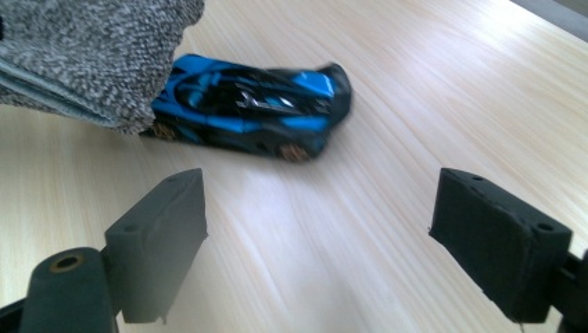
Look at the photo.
<question>Less than 0.4 m from the camera: is that where the spot at 276,28 is? Return a boolean.</question>
<answer>True</answer>
<question>Guess how far the spot at 78,254 is from the lens.</question>
<answer>0.059 m from the camera.</answer>
<question>i need the depth for the spot at 250,282</question>
<answer>0.162 m from the camera.</answer>
<question>Next, the distance between the spot at 254,83 and the spot at 96,42.</question>
<answer>Straight line: 0.096 m.</answer>
<question>Any idea how far the spot at 250,282 is from the spot at 276,28?</question>
<answer>Around 0.233 m, point to point.</answer>
